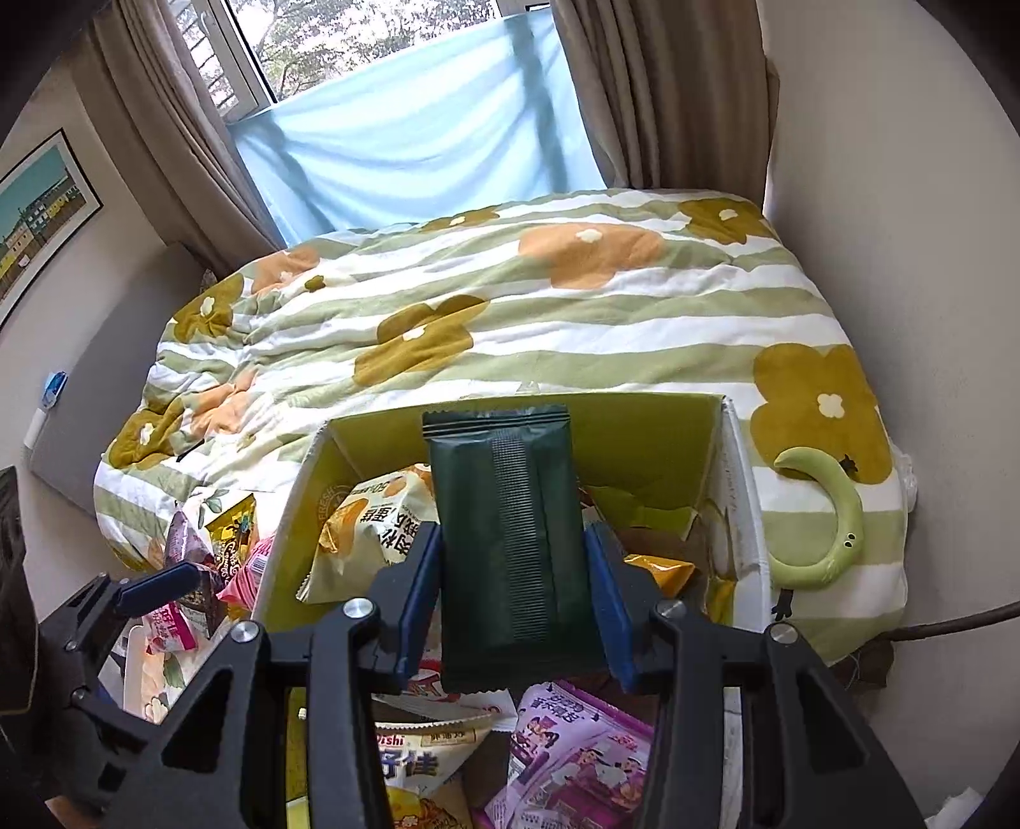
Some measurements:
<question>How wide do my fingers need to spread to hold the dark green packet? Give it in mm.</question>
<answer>Maybe 40 mm.</answer>
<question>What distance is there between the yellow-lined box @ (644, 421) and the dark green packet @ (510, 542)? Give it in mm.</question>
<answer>Best guess: 119 mm.</answer>
